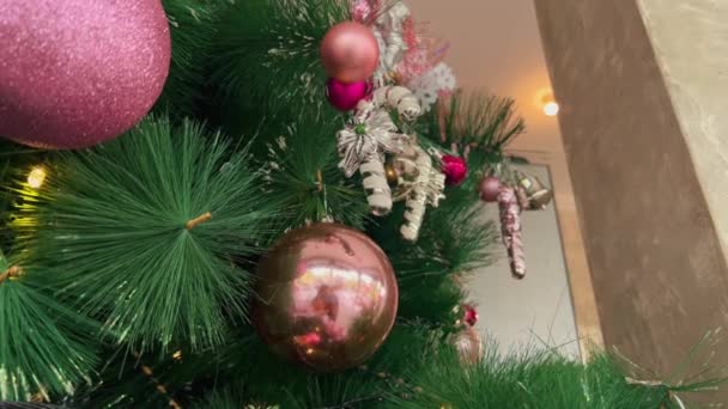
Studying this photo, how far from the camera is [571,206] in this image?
1.45m

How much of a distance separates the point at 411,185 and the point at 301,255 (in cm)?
11

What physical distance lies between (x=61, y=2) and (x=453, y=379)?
0.25 m

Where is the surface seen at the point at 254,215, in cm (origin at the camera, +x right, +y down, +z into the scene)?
(-6, 1, 31)

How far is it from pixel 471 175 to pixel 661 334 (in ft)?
0.76

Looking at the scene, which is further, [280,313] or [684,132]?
[684,132]

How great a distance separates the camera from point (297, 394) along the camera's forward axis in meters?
0.42

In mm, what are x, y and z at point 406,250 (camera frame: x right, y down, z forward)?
(38, 41, 534)

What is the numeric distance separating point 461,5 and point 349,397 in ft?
2.83

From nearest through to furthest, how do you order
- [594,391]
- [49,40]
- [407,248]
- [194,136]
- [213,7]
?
[49,40], [594,391], [194,136], [213,7], [407,248]

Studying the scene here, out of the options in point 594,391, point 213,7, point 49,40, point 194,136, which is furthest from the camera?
point 213,7

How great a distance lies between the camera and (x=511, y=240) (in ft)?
1.83

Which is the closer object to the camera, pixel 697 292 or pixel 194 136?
pixel 194 136

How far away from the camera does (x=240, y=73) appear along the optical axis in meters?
0.43

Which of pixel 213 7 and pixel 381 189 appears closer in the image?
pixel 381 189

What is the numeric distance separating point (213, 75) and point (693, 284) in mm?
391

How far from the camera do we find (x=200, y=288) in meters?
0.29

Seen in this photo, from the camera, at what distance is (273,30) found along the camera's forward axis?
406 mm

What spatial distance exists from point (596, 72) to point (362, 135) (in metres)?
0.36

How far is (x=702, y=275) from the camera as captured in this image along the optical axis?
44 cm

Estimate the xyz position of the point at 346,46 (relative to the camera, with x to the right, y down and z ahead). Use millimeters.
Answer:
(-10, -93, 354)

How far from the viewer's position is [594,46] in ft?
2.07

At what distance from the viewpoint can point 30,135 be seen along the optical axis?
9.8 inches
